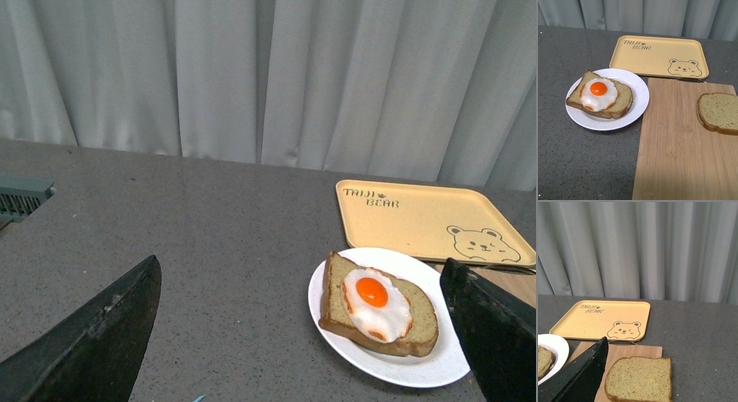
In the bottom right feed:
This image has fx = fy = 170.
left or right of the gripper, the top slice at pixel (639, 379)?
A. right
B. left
B
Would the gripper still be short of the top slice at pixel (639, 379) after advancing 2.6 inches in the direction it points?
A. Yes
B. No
A
